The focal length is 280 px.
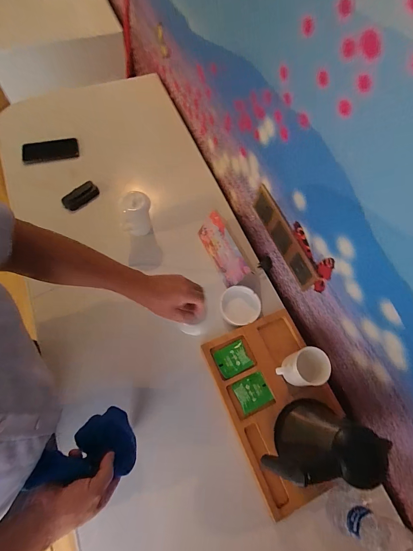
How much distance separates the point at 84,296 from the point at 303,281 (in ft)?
1.720

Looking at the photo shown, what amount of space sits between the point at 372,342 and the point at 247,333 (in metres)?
0.267

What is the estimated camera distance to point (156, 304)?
20.61 inches

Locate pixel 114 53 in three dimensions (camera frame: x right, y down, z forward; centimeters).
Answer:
(-45.3, -108.9, 138.8)

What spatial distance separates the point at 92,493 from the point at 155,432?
0.217 m

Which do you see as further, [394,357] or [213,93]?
[213,93]

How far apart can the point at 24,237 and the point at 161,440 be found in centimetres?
48.2

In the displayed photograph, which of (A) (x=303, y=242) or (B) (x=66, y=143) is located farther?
(B) (x=66, y=143)

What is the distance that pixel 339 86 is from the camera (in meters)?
0.390

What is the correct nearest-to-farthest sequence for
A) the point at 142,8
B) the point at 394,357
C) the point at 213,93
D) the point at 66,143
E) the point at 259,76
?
the point at 394,357
the point at 259,76
the point at 213,93
the point at 66,143
the point at 142,8

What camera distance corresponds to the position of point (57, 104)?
0.987 m

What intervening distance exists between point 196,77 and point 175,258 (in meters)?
0.522

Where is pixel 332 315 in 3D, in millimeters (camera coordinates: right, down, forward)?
(260, 81, 580)

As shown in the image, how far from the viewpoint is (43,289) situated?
0.680 meters

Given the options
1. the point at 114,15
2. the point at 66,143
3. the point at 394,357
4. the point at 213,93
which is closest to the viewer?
the point at 394,357

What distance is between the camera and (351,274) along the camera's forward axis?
493 millimetres

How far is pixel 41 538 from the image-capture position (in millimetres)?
365

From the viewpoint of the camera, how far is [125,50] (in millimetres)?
1361

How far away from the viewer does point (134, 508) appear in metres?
0.544

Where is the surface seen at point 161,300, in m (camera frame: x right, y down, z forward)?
(-0.083, 0.046, 0.524)

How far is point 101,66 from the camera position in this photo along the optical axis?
1.444 meters

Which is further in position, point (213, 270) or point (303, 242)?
point (213, 270)

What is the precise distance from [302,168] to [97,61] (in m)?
1.460
